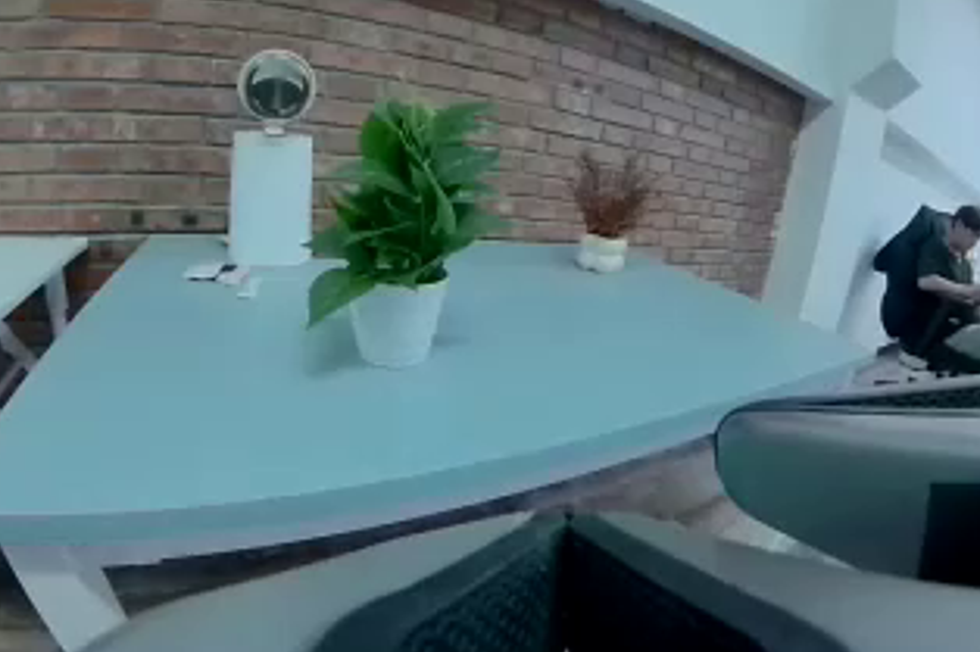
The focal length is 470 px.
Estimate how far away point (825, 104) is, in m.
1.649
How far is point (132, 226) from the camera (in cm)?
73.2
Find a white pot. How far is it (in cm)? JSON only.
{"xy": [401, 316], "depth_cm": 43.9}
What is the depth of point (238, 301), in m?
0.545
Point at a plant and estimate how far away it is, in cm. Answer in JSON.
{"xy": [407, 210], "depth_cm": 39.6}
